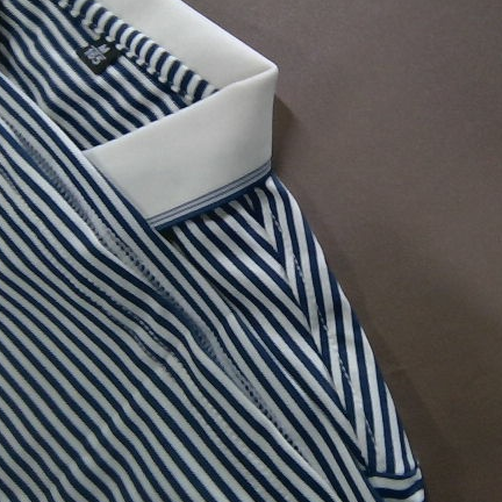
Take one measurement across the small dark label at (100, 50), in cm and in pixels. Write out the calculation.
Physical size: about 1.4 cm
Edge pixels: (86, 64), (111, 42)
Size in pixels = sqrt((111 - 86)^2 + (64 - 42)^2) = 33 px
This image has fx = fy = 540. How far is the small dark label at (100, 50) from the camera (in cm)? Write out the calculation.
Distance from the camera = focal length * physical size / size in pixels = 540 * 1.4 / 33 = 22.9 cm
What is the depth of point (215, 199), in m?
0.200
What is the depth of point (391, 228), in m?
0.199
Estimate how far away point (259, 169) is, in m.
0.200
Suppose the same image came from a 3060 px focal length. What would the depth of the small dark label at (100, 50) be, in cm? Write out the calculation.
Distance from the camera = focal length * physical size / size in pixels = 3060 * 1.4 / 33 = 129.8 cm
